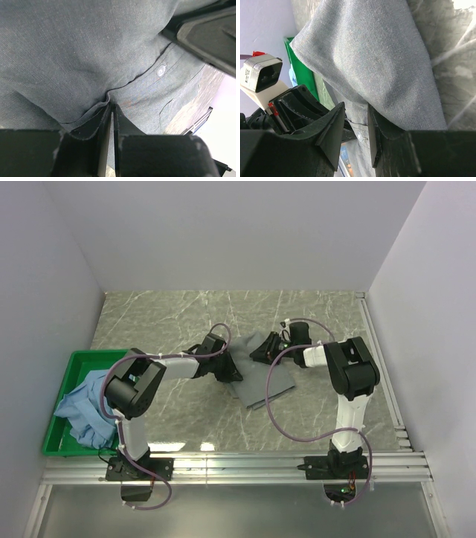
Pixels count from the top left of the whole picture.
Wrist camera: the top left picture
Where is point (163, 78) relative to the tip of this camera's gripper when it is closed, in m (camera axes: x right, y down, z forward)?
(0.061, -0.031, 0.022)

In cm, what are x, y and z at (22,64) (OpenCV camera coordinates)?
(-4.7, -1.3, 7.1)

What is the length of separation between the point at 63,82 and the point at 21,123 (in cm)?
3.9

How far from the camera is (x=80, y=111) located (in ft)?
0.365

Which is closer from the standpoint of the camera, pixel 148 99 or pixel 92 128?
pixel 92 128

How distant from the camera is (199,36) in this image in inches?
4.27

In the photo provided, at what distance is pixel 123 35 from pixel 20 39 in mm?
61

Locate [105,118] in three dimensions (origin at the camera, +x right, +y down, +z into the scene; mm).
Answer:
(-8, 20, 102)

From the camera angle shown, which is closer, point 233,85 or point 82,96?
point 82,96

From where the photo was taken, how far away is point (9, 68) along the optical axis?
0.069 m

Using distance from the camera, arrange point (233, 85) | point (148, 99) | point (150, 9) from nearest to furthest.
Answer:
point (150, 9)
point (148, 99)
point (233, 85)

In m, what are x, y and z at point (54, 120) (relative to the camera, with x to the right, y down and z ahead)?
(-0.047, 0.024, 0.108)

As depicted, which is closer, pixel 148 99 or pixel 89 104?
pixel 89 104

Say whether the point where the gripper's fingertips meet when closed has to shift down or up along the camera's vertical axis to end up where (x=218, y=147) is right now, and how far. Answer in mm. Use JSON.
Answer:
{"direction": "down", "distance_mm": 243}

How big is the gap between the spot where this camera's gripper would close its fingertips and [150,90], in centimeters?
4.9

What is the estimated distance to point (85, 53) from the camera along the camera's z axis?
90 mm

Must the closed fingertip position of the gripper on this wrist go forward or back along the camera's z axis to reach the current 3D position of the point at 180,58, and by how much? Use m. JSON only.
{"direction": "forward", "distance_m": 0.031}

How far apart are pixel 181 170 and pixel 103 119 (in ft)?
0.245

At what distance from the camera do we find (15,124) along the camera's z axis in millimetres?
91

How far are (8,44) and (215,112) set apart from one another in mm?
731

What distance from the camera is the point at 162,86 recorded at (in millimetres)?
178

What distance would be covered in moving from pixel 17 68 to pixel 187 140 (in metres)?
0.079

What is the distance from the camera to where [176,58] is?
0.173 metres

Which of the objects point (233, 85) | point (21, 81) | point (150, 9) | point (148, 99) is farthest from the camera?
point (233, 85)

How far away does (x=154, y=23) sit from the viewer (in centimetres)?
11.0

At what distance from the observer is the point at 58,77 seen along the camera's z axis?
0.086m

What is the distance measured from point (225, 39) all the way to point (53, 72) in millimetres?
129
